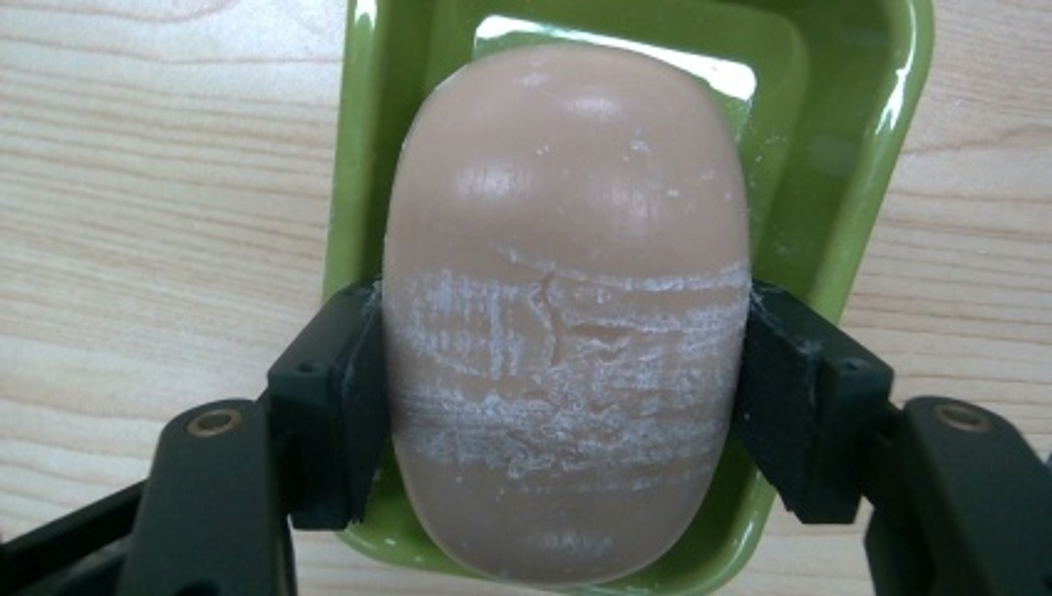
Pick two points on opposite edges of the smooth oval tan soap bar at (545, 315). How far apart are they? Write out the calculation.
Physical size ≈ 5.4 cm
Edge pixels: (383, 315), (745, 315)
Size in pixels = 745 - 383 = 362 px
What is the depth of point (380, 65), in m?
0.084
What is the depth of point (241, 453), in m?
0.062
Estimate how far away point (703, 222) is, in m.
0.072
